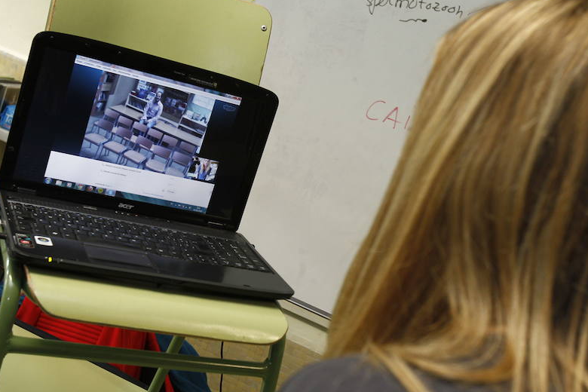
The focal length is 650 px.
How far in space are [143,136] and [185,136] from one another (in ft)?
0.21

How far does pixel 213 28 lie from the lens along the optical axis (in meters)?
1.18

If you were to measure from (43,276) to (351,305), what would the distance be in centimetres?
41

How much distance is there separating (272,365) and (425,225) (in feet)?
1.73

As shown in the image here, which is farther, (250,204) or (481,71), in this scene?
(250,204)

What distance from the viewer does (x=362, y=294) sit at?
0.55 meters

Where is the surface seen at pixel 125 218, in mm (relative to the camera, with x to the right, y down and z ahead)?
(-263, 35, 1012)

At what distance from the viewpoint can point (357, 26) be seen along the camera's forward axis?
5.84 ft

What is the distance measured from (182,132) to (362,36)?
34.9 inches

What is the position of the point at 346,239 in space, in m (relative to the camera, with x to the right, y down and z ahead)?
(0.15, 0.12, 1.83)

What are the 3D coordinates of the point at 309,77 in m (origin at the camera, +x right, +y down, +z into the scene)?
(0.04, -0.34, 1.84)

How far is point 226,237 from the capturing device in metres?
1.07

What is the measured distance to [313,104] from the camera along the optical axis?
6.05ft

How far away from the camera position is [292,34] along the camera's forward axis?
1856mm

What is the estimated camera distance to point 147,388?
1.24 m

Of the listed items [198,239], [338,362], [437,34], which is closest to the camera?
[338,362]

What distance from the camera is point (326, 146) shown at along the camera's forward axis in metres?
1.84

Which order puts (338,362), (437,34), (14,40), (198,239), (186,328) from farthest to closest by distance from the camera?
(14,40), (437,34), (198,239), (186,328), (338,362)

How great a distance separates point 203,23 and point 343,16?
0.71 metres

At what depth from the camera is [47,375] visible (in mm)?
1140

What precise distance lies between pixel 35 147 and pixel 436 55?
0.66 meters

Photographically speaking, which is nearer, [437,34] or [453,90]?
[453,90]

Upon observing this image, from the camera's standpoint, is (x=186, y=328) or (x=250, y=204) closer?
(x=186, y=328)
